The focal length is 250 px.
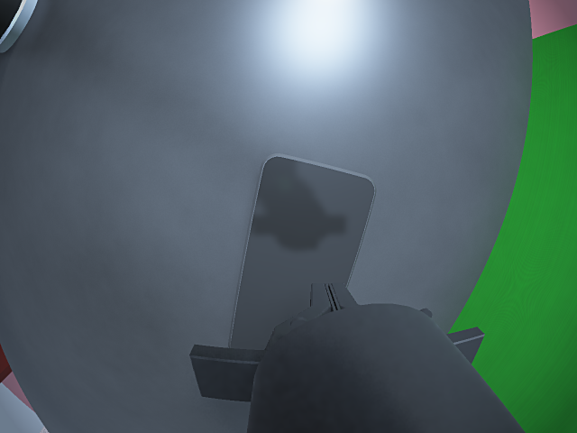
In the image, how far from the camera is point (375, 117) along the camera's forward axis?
0.483 feet

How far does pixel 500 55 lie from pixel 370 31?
13.8cm

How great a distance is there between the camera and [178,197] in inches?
6.02

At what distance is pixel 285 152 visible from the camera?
5.91 inches

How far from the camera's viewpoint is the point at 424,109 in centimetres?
14.7

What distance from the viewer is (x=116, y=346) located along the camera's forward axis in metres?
0.179

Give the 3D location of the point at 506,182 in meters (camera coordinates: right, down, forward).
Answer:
(0.191, -0.030, 0.160)

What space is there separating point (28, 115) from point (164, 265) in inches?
8.00

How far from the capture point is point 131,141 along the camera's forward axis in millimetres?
143

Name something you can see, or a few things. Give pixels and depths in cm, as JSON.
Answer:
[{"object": "phone", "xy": [297, 242], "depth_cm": 15.4}]

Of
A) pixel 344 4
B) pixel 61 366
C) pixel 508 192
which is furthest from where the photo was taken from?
pixel 61 366

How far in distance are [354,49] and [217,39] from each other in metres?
0.091

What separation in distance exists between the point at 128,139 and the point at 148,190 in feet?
0.130

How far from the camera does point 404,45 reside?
136 millimetres

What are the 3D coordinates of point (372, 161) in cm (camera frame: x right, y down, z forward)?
(5.4, -3.6, 15.3)

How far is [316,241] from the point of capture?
15.4 cm

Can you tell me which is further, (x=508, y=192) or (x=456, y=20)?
(x=508, y=192)
